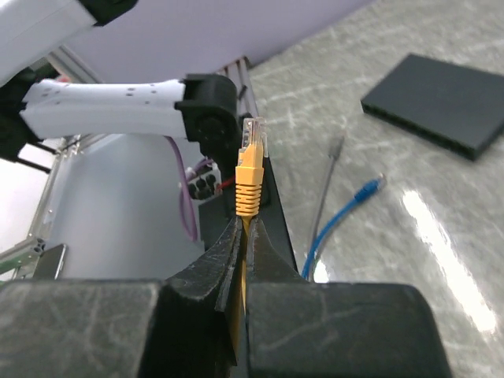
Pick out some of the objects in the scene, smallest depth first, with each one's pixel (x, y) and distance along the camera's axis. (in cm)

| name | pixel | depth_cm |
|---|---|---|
| black rectangular box | [460, 109] | 34.6 |
| blue ethernet cable | [371, 187] | 36.1 |
| smartphone | [50, 265] | 57.8 |

